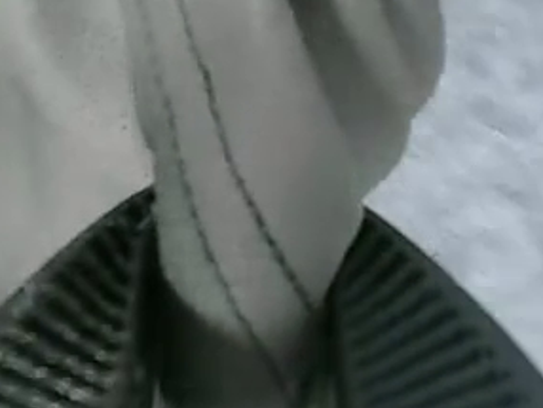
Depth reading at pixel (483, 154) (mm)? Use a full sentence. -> Relative to the camera, pixel (483, 154) sits at a depth of 253 mm.
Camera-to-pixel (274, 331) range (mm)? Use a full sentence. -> The depth at pixel (274, 331) is 115 mm.
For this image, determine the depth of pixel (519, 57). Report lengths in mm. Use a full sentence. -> Pixel (519, 57) appears at a camera distance of 241 mm.
